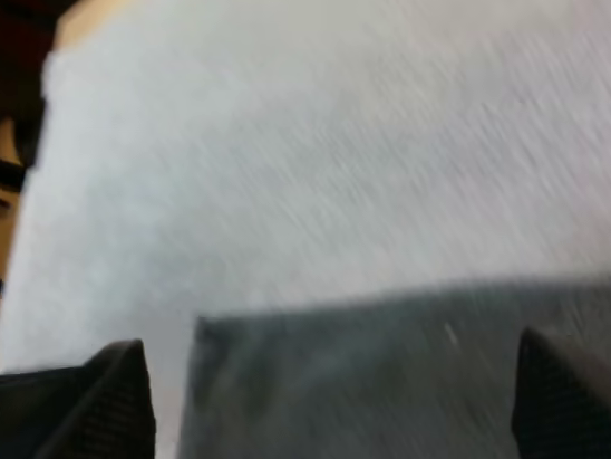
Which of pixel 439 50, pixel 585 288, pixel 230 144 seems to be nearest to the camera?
pixel 585 288

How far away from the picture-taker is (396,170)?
0.879 feet

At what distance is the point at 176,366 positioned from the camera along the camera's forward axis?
0.348m

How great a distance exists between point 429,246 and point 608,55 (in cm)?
8.4

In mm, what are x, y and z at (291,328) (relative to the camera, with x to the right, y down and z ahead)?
(-6, 43, 295)

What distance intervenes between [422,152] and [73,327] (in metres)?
0.299

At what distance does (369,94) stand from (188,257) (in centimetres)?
13.7

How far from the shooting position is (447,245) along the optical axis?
9.53 inches

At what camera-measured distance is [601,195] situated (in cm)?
20.4

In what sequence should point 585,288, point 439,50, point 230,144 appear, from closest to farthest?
point 585,288 → point 439,50 → point 230,144

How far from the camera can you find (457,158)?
0.812 feet

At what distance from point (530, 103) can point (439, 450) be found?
119mm

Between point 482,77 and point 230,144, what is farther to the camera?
point 230,144

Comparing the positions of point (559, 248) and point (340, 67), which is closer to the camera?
point (559, 248)

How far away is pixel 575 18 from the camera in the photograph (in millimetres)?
229

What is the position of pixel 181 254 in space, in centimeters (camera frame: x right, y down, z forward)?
(-6.8, 1.4, 37.2)

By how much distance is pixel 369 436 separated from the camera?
0.244 meters

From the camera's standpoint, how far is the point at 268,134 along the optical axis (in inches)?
13.32

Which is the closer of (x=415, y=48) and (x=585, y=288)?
(x=585, y=288)

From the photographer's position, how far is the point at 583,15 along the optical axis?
8.94 inches

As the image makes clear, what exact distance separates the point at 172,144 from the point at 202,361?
14.2cm

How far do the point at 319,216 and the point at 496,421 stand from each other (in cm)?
11.9

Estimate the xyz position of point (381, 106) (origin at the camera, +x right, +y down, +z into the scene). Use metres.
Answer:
(0.032, -0.051, 0.285)
